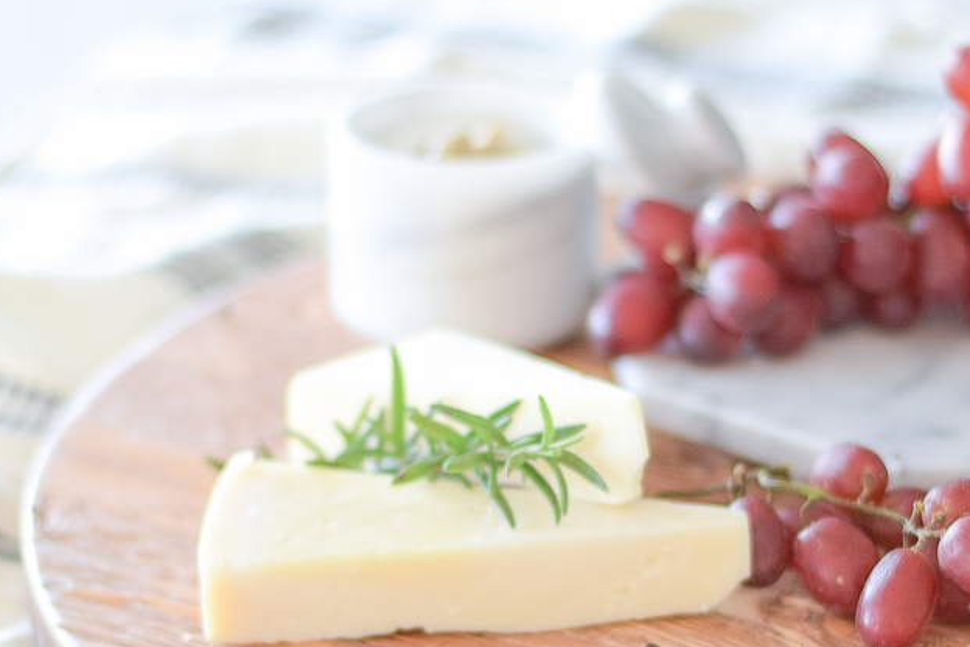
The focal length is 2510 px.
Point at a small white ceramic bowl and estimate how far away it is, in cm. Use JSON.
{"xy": [460, 218], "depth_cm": 68.7}
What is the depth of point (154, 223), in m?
0.843
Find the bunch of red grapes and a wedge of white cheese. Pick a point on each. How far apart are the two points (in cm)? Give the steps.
Bunch of red grapes: at (888, 546), depth ≈ 60.1 cm
Wedge of white cheese: at (445, 559), depth ≈ 57.5 cm
Gap in the image plane ≈ 10.5 cm
Depth gap = 60.1 - 57.5 = 2.6 cm
Total distance = sqrt(gap in the image plane^2 + depth gap^2) = sqrt(10.5^2 + 2.6^2) = 10.8 cm
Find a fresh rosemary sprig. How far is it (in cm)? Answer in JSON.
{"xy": [459, 448], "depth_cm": 58.8}
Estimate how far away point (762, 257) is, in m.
0.677
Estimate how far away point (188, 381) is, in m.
0.703
